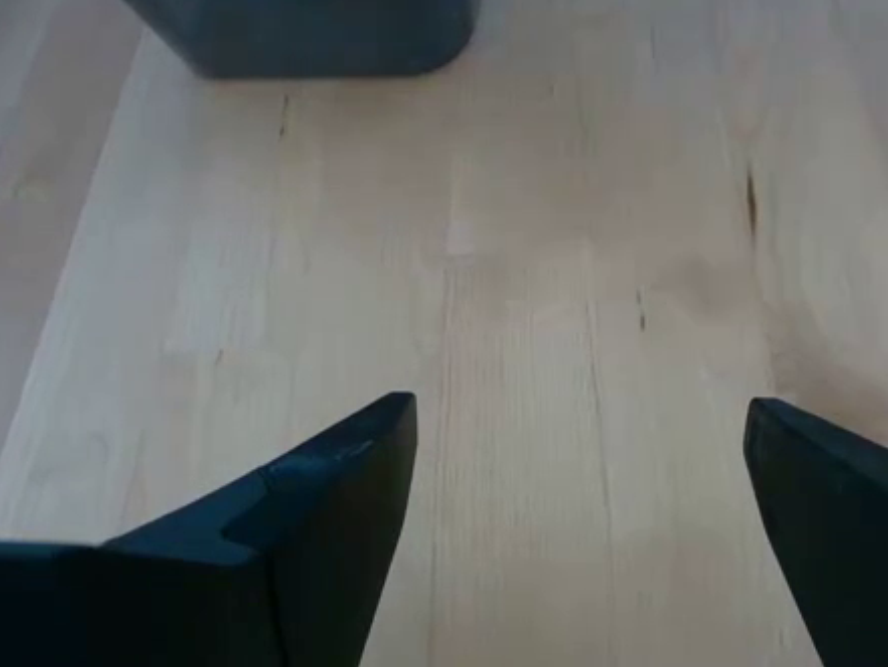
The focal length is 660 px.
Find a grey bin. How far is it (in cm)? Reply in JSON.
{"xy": [369, 13], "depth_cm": 21.4}
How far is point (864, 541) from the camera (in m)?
0.07
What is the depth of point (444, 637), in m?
0.16
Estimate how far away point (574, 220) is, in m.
0.21
